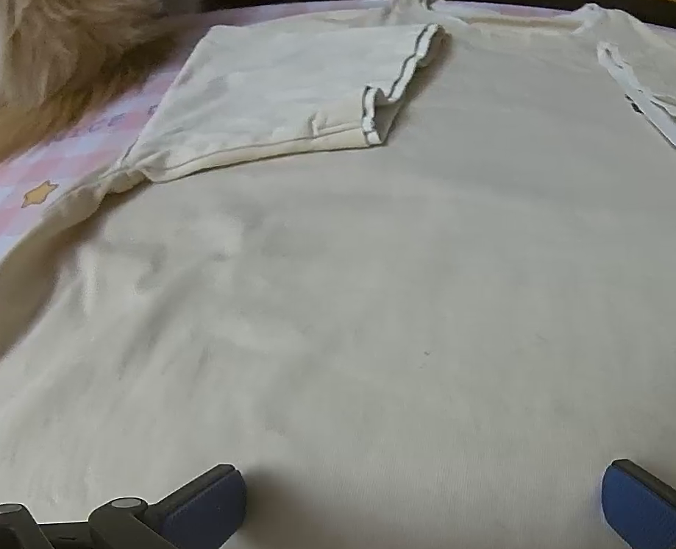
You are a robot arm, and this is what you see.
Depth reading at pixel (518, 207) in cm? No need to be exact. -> Around 22 centimetres
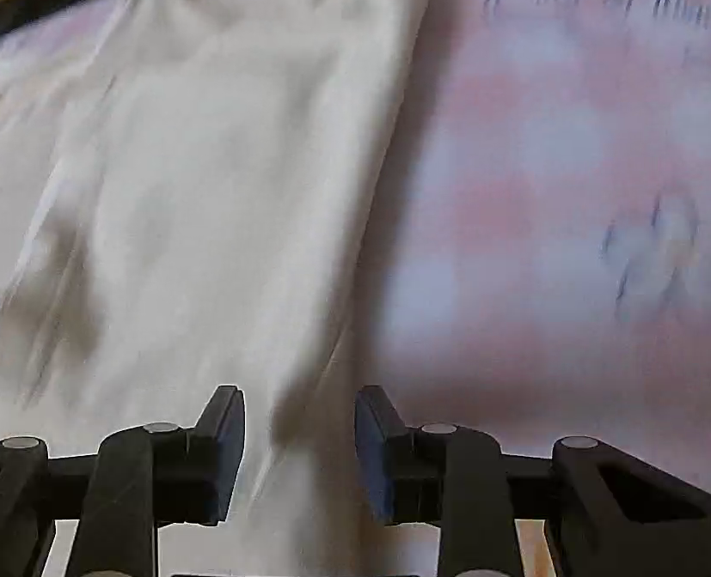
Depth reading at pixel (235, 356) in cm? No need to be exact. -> Around 19 centimetres
